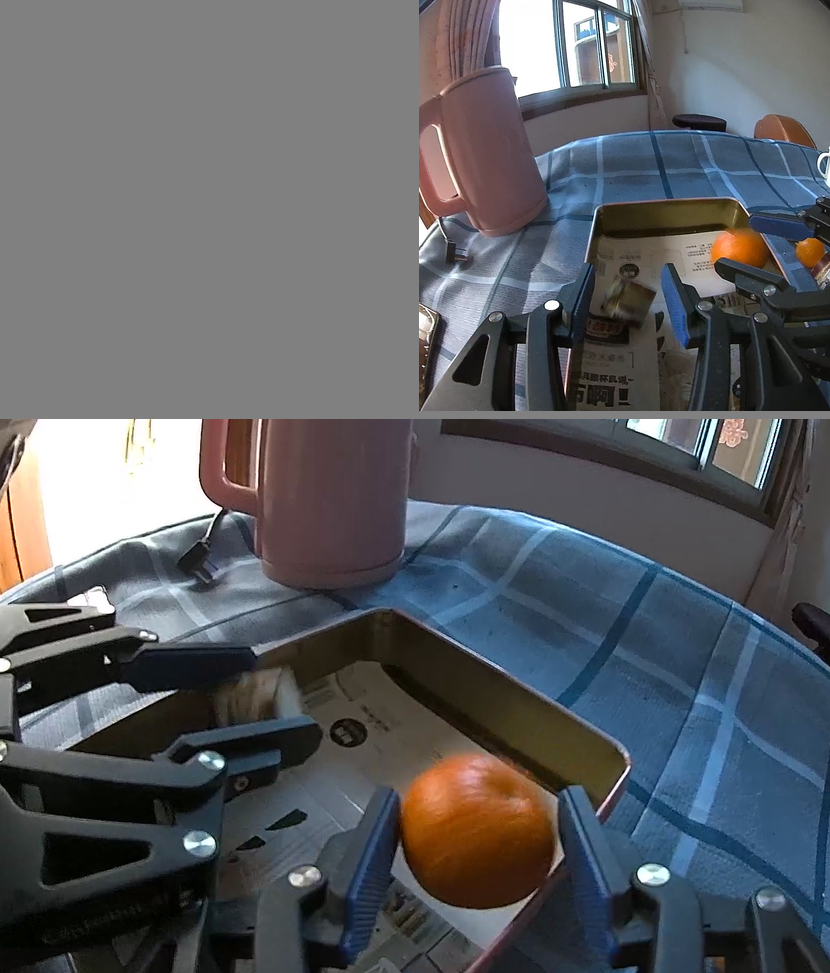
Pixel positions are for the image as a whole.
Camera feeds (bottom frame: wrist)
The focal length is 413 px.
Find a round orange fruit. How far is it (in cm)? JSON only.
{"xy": [477, 829], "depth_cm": 9.6}
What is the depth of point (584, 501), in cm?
121.4
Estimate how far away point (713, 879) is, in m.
0.159
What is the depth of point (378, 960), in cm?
11.6
